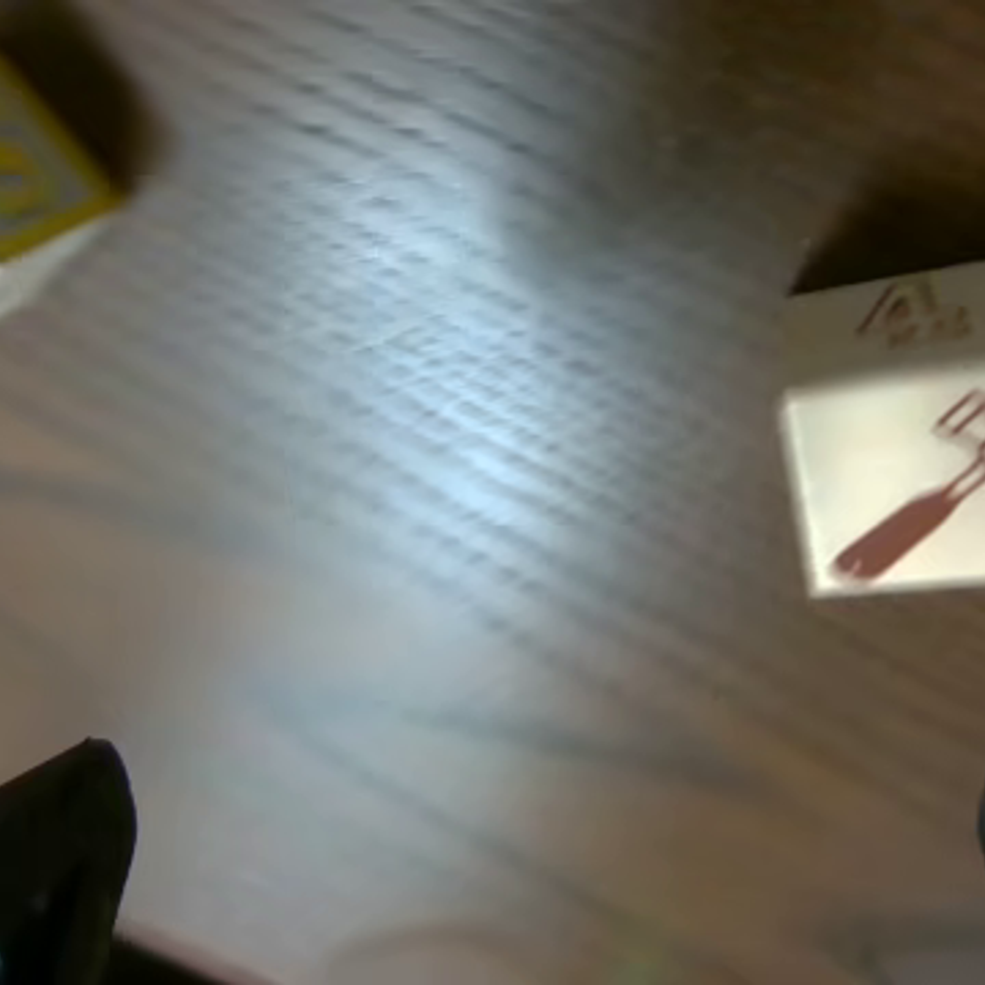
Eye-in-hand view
Tell me the along-axis distance from the gripper's tips to the hammer block at (x=934, y=411). Measure in inches. Answer in JSON. Answer: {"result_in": 0.7}
lateral delta fingertips to the hammer block at (x=934, y=411)
Measure in inches. Answer in JSON. Use signs: + is left. Answer: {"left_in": -1.7}
Vertically, in the gripper's view, how far is the hammer block at (x=934, y=411) from the jaws' center line, in inches? Answer in JSON. Use signs: + is down. Answer: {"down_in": -1.5}
